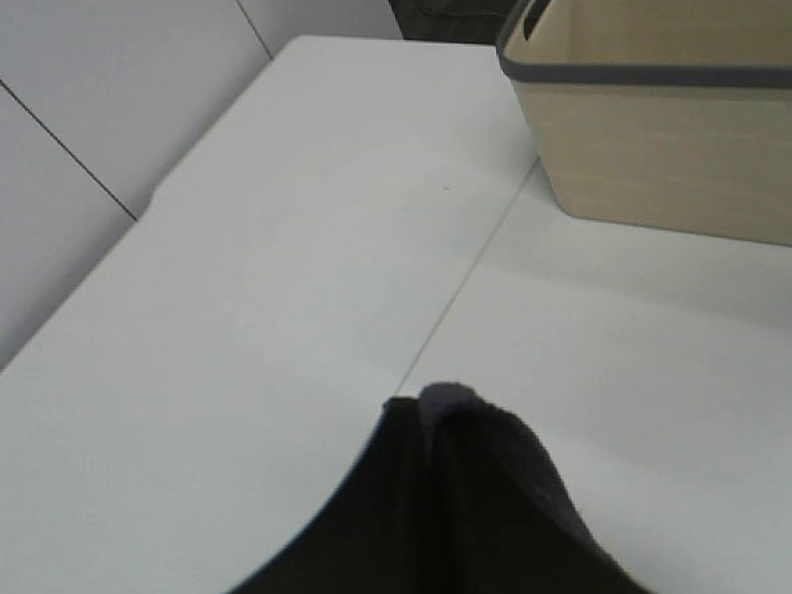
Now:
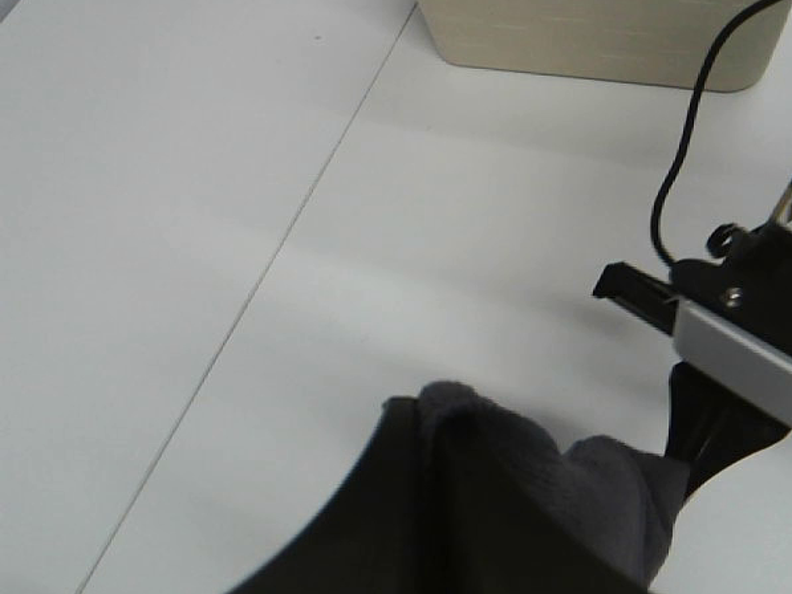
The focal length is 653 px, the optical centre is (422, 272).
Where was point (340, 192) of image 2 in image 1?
[460, 332]
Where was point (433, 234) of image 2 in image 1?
[551, 378]
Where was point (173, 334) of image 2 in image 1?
[297, 461]
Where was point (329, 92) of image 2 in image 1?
[454, 237]
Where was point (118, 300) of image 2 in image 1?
[251, 423]
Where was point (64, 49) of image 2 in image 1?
[226, 195]
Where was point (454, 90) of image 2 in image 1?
[573, 240]
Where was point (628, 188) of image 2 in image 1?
[756, 345]
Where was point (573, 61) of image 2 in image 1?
[694, 217]
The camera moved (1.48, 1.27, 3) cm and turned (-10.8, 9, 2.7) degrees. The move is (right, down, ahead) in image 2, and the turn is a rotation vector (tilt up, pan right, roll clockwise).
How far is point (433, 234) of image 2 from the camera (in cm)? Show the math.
Match in image 1: (551, 378)
Lens distortion: small
Without the rotation = (551, 378) rotated by (10.8, -9, -2.7) degrees = (447, 249)
Shift in y = 249 - 234 = 15 px
Pixels from centre = 249 - 272 = -23 px
Depth = (focal length * move down - pixels from centre * move ahead) / shift = (653 * 1.27 - (-23) * 3) / 15 = (829.31 - (-69)) / 15 = 898.31 / 15 = 59.9 cm
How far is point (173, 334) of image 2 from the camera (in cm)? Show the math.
Match in image 1: (297, 461)
Lens distortion: small
Without the rotation = (297, 461) rotated by (10.8, -9, -2.7) degrees = (199, 346)
Shift in x = 199 - 173 = 26 px
Pixels from centre = 199 - 422 = -223 px
Depth = (focal length * move right - pixels from centre * move ahead) / shift = (653 * 1.48 - (-223) * 3) / 26 = (966.44 - (-669)) / 26 = 1635.44 / 26 = 62.9 cm
